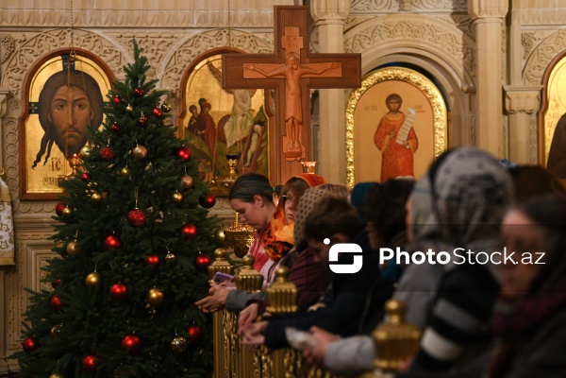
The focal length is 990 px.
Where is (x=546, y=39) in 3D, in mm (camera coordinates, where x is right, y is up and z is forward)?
(2903, 1646, 10906)

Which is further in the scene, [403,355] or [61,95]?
[61,95]

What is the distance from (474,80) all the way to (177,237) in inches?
201

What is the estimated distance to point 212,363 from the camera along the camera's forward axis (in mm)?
6812

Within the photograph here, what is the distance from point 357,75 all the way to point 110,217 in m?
2.82

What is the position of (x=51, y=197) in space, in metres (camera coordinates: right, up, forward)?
(-2.42, -0.09, 10.34)

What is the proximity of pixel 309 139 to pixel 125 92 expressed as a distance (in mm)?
1925

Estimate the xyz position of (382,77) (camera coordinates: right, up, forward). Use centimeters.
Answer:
(111, 123, 1101)

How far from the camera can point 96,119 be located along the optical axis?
10508 mm

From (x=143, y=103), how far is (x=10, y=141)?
3.85 meters

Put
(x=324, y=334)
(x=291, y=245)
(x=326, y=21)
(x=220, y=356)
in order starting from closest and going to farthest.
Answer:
(x=324, y=334) < (x=291, y=245) < (x=220, y=356) < (x=326, y=21)

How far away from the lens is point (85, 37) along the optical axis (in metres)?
10.4

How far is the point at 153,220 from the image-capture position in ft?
22.2

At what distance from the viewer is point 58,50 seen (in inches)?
409

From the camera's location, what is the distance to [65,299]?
665 centimetres

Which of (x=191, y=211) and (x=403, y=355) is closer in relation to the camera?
(x=403, y=355)

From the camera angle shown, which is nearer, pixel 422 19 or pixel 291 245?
pixel 291 245

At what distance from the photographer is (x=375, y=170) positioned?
35.9ft

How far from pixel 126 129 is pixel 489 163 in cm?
501

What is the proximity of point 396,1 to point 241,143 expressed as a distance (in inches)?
91.2

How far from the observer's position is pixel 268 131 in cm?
1066

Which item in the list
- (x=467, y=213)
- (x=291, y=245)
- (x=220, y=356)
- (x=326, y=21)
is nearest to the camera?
(x=467, y=213)

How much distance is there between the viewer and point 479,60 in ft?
34.6
